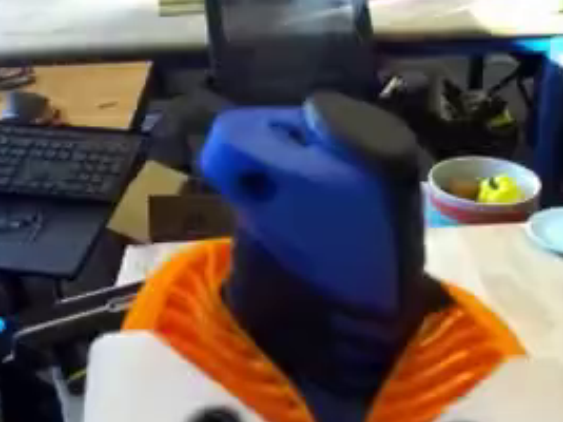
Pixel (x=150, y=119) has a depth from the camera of 1.80 metres.
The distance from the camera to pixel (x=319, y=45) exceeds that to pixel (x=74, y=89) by 0.44 metres.
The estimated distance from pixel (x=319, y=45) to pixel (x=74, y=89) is 0.76 metres.
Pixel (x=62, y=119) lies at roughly 1.66 metres from the camera.
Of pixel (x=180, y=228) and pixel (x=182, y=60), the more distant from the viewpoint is pixel (x=182, y=60).
